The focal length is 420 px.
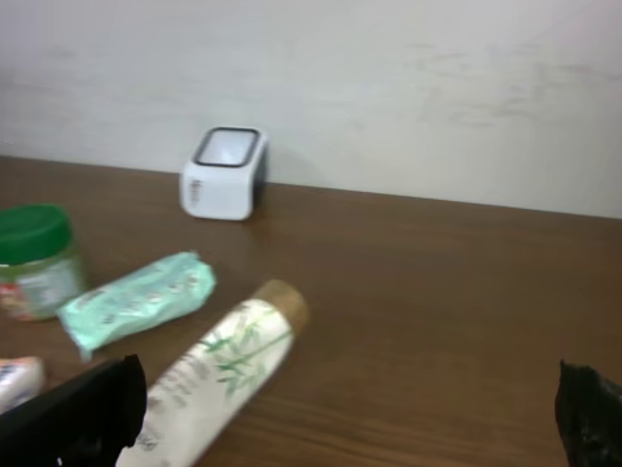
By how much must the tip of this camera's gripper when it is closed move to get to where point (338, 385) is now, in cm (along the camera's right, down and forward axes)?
(1.5, 7.9, 21.9)

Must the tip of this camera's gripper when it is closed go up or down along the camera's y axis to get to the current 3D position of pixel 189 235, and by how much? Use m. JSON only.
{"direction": "up", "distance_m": 0.032}

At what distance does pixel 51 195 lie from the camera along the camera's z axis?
24.45 inches

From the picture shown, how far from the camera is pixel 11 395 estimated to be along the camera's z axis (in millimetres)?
288

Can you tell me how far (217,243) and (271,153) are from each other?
0.20 meters

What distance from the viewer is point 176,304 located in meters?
0.37

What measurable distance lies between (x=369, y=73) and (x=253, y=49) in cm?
16.5

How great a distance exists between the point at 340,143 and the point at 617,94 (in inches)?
14.37

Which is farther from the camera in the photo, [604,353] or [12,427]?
[604,353]

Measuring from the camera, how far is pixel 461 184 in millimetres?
600

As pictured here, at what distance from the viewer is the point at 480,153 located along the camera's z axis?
1.881 ft

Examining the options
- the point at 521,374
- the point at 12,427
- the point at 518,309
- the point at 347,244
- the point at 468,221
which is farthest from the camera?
the point at 468,221

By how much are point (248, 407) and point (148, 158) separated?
523 millimetres

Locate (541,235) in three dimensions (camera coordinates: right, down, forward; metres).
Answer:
(0.297, 0.003, 0.521)

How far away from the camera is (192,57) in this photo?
610mm

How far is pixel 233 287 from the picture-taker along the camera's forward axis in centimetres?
42.6

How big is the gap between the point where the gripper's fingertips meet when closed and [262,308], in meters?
0.23

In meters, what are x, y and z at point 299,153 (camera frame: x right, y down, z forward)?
(-0.016, -0.120, 0.639)

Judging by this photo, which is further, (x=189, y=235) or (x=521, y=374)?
(x=189, y=235)

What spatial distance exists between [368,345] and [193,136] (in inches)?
18.14

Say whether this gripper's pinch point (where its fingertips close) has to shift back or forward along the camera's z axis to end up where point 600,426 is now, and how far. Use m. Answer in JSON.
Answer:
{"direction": "back", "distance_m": 0.020}

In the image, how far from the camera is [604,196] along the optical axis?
22.01 inches

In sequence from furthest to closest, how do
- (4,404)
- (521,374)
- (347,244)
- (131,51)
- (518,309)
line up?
1. (131,51)
2. (347,244)
3. (518,309)
4. (521,374)
5. (4,404)

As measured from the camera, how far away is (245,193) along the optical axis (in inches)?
20.86

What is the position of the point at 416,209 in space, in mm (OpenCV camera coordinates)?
(149, -34, 582)

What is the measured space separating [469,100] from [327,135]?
0.20 meters

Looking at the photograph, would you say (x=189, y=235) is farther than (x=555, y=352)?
Yes
